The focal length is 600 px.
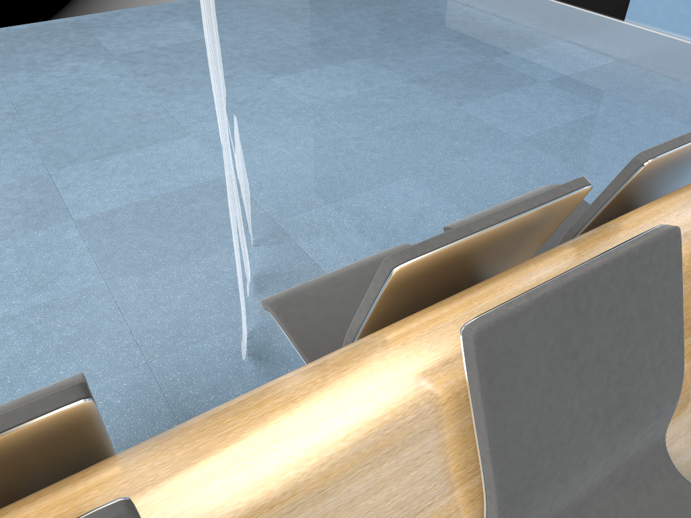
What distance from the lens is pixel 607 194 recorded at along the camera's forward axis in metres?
1.35

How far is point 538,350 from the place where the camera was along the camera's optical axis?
2.99ft

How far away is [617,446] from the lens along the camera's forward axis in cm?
110

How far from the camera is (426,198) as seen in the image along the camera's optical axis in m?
2.77

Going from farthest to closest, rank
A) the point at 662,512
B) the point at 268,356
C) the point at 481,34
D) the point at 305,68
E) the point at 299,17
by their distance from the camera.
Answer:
the point at 299,17 > the point at 481,34 > the point at 305,68 > the point at 268,356 > the point at 662,512

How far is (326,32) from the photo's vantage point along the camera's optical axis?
4.65 meters

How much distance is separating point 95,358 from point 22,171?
1441mm

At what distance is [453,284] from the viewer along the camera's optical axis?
47.9 inches

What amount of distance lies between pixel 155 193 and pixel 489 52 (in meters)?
2.72

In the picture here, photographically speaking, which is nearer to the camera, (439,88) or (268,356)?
(268,356)

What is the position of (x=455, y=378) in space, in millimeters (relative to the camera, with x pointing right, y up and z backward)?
(174, -187, -942)

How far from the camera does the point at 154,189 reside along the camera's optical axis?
2.82 meters

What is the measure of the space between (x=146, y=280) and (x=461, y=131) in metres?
1.91

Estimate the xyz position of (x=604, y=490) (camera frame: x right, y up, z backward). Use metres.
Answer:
(0.50, -0.45, -1.15)

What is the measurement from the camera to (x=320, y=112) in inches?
138

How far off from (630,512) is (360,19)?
452 cm

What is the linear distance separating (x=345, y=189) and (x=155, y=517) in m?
2.20

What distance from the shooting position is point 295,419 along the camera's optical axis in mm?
847

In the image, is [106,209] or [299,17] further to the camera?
[299,17]

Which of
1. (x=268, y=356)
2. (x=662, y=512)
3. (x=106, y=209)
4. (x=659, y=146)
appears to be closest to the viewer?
(x=662, y=512)

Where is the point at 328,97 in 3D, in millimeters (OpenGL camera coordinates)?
(-102, 992, -3674)

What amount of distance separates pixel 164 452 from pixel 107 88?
3477mm
